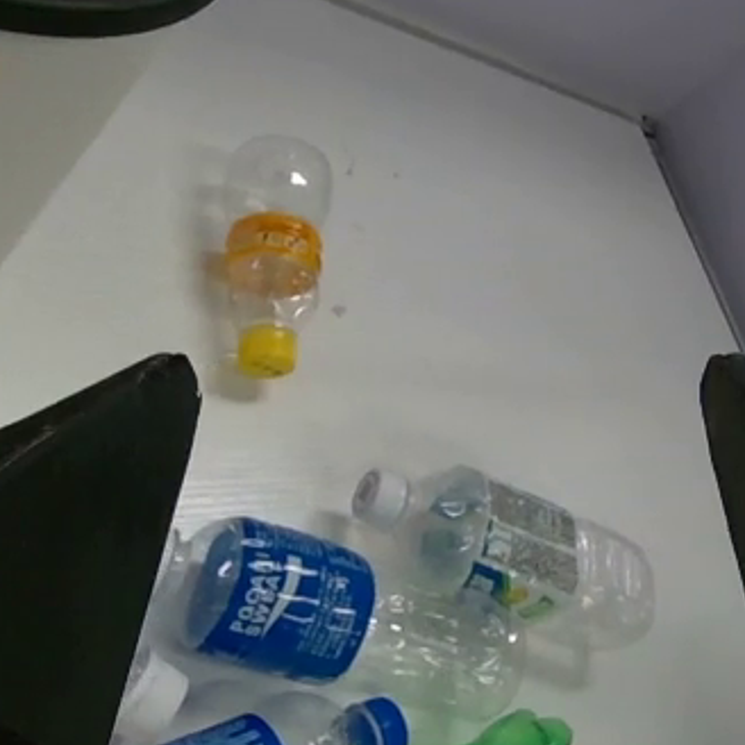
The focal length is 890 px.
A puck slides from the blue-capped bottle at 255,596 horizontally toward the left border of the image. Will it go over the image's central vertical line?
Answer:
No.
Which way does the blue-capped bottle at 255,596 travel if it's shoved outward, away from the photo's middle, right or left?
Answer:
Left.
